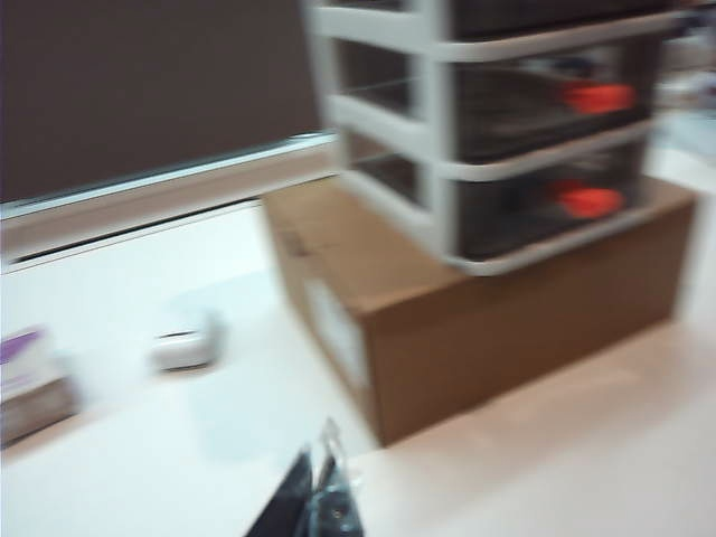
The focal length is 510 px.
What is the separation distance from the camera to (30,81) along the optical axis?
0.521 m

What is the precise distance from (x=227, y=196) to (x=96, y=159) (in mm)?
155

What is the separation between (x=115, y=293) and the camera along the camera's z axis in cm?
42.6

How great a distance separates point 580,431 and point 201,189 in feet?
1.629

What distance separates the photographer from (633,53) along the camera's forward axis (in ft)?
0.765

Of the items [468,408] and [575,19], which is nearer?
[575,19]

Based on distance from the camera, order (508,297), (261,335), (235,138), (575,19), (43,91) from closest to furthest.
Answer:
1. (575,19)
2. (508,297)
3. (261,335)
4. (43,91)
5. (235,138)

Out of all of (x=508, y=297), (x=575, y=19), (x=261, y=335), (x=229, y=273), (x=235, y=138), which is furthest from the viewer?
(x=235, y=138)

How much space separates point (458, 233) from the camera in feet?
0.806

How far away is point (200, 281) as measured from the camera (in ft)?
1.422

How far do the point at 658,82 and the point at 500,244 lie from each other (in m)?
0.110

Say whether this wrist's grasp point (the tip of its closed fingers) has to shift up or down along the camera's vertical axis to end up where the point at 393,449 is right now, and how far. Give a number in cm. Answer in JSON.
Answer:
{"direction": "down", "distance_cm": 5.8}

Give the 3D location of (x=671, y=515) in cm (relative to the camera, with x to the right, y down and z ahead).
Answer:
(13.8, 11.1, 23.0)

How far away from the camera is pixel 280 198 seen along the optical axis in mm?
345

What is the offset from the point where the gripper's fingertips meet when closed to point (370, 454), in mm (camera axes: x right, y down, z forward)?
(11, 60, 175)

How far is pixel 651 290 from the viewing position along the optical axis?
0.318m

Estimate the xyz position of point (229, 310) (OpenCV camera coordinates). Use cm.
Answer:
(-10.6, 3.1, 39.3)

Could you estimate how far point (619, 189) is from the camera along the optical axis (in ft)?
0.878

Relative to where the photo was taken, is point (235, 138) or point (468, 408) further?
point (235, 138)

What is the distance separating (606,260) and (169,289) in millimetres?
332

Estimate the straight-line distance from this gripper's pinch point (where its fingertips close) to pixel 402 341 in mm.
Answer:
153

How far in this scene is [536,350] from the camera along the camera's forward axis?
0.294 meters

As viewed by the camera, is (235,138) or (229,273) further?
(235,138)

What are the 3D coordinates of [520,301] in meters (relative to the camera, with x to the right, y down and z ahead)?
(0.081, 0.017, 0.270)

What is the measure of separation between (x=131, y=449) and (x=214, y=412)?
0.047 m

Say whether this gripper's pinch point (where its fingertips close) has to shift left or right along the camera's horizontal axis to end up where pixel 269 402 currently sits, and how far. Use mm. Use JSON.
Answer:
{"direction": "left", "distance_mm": 50}

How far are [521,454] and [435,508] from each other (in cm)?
5.5
